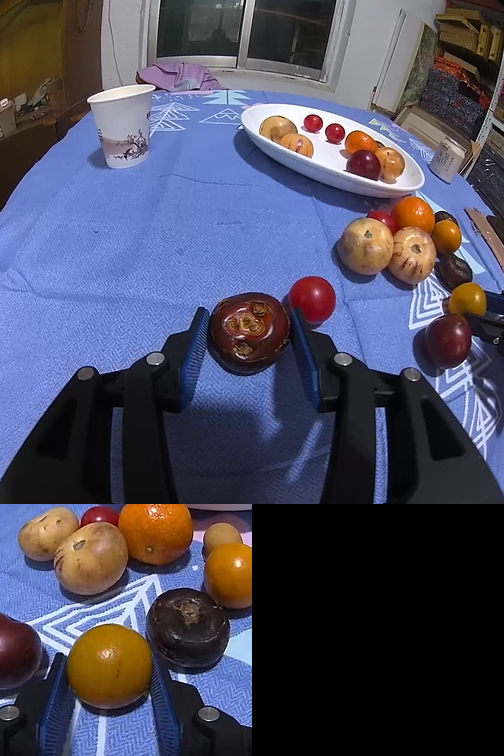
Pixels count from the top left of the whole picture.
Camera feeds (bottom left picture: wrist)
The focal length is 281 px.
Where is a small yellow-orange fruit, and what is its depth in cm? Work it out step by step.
Location: (109, 666)
Edge pixels: (66, 666), (151, 666)
Size in pixels = 151 - 66 = 85 px
True size ≈ 3.5 cm
Depth = focal length · true size / size in pixels = 281 · 3.5 / 85 = 11.6 cm
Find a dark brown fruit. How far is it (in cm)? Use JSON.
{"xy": [188, 628], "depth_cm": 12.4}
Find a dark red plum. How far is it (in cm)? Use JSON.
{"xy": [2, 650], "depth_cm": 11.7}
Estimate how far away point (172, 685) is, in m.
0.09
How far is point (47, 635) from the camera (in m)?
0.16
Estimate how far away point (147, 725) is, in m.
0.12
